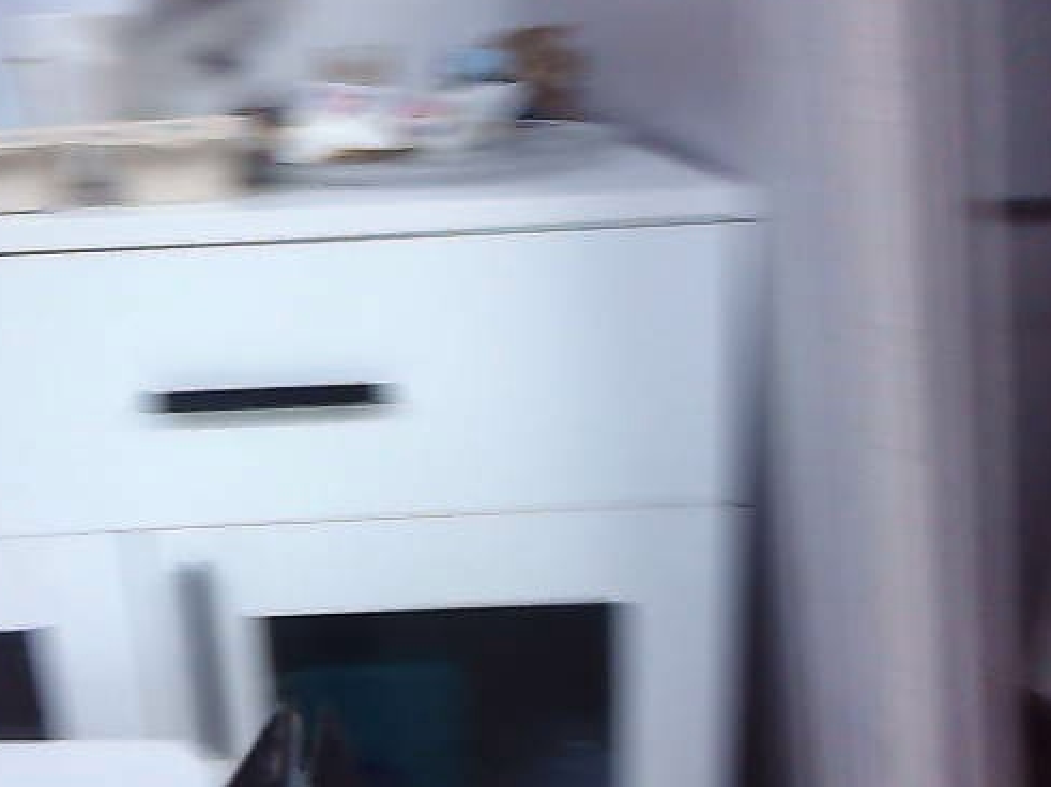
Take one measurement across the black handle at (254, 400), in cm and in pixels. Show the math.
Physical span ≈ 15.9 cm
Opposite edges: (146, 406), (392, 394)
Span in pixels = √((392 − 146)² + (406 − 394)²) = 246 px
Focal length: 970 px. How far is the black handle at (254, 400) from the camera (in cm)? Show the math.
Depth = focal length × physical span ÷ span in pixels = 970 × 15.9 ÷ 246 = 62.7 cm
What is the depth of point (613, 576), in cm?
67.2
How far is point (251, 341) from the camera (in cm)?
61.7
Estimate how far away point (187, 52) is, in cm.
82.1
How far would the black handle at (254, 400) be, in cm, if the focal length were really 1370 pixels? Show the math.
Depth = focal length × physical span ÷ span in pixels = 1370 × 15.9 ÷ 246 = 88.5 cm
